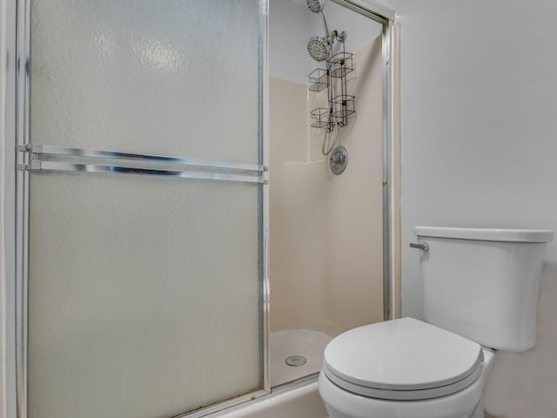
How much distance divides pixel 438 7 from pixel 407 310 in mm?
1336

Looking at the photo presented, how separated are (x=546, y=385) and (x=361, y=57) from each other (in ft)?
5.22

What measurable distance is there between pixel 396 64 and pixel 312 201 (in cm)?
87

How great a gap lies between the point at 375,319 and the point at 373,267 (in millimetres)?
256

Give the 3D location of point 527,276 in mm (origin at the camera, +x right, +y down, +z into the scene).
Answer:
(752, 203, 970)

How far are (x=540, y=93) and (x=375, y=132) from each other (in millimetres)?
686

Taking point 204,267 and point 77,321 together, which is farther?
point 204,267

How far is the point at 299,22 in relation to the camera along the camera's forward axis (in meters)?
2.03

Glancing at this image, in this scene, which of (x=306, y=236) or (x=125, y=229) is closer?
(x=125, y=229)

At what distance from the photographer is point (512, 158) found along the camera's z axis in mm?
1115

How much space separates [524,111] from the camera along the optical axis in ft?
3.56

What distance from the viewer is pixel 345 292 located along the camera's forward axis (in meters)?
1.82

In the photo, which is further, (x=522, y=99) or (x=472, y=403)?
(x=522, y=99)

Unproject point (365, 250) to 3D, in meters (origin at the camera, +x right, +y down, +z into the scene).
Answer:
(0.45, 0.22, 1.69)

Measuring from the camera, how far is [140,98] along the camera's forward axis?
98 centimetres

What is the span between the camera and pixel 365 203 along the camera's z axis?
5.52ft

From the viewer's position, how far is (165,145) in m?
1.02

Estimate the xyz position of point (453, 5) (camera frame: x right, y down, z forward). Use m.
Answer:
(0.71, -0.83, 1.31)

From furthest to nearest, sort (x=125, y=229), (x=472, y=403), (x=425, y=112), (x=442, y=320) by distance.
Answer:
(x=425, y=112)
(x=442, y=320)
(x=125, y=229)
(x=472, y=403)

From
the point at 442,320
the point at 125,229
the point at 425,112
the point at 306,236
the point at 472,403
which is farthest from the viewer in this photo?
the point at 306,236

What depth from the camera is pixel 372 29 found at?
1641mm

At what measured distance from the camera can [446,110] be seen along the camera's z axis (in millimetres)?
1330

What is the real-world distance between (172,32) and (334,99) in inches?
43.2
